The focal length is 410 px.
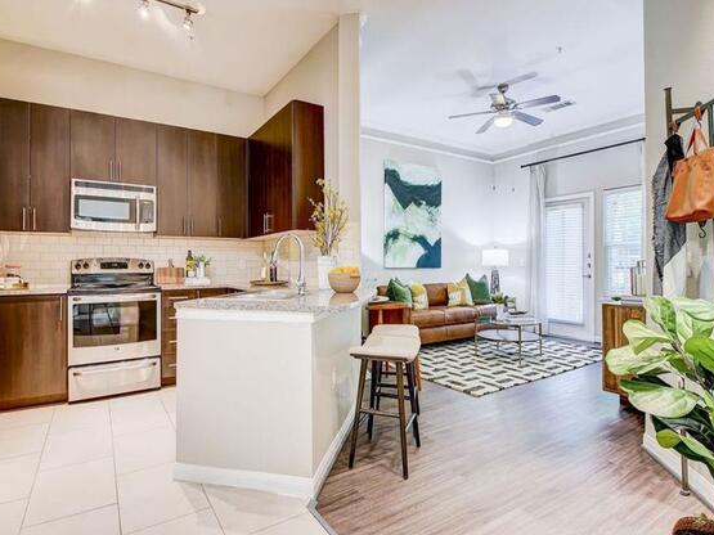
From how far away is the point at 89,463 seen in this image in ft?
8.07

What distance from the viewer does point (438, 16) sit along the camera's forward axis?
11.1 feet

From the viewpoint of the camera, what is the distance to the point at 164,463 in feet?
8.09

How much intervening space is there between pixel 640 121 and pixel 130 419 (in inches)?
267

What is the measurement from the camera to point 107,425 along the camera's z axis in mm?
3062

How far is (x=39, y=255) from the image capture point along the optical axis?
3.87 metres

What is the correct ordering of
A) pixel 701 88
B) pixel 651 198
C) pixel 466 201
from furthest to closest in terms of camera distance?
pixel 466 201, pixel 651 198, pixel 701 88

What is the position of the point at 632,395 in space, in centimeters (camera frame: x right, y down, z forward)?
(85, 40, 127)

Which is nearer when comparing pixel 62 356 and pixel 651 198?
pixel 651 198

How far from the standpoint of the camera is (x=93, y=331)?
357 cm

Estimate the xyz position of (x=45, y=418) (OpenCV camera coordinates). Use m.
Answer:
(-2.40, 1.16, 3.18)

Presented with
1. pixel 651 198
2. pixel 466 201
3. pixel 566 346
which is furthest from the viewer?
pixel 466 201

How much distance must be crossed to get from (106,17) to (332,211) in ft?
8.16

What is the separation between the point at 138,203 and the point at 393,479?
3410mm

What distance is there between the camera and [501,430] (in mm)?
2950

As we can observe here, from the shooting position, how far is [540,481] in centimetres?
225

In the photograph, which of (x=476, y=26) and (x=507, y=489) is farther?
(x=476, y=26)

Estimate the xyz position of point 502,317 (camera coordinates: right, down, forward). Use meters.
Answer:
(2.18, 0.74, 6.16)

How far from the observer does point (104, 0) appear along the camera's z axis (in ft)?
10.3

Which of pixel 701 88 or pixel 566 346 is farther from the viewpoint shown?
pixel 566 346

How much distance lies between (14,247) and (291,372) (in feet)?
11.0

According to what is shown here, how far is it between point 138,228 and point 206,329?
7.72ft

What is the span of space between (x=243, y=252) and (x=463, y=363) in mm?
2911
